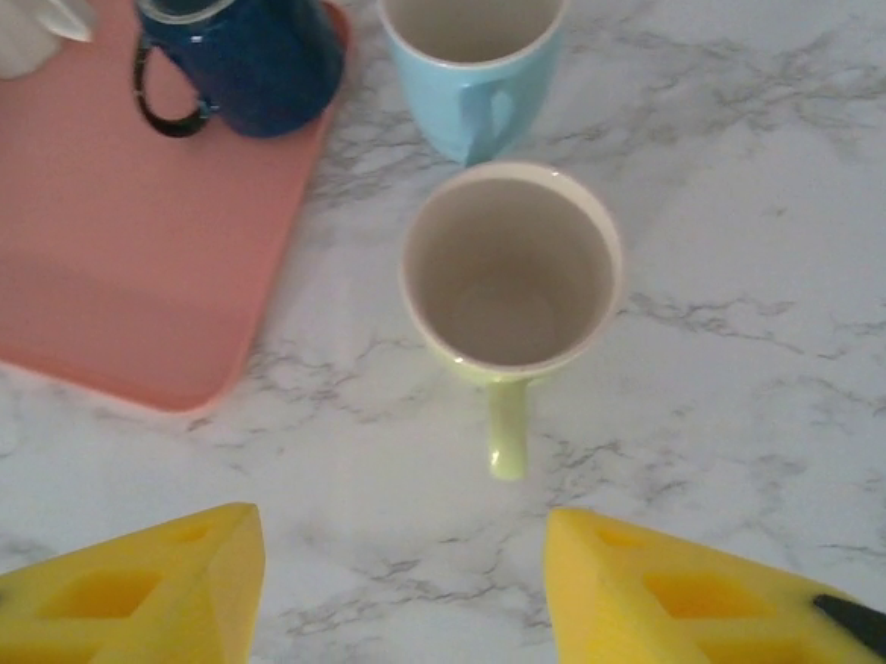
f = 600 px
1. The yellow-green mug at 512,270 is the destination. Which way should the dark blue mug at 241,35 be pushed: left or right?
right
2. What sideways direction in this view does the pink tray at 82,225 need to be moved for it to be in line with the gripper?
right
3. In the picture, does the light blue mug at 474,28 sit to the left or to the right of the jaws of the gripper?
right
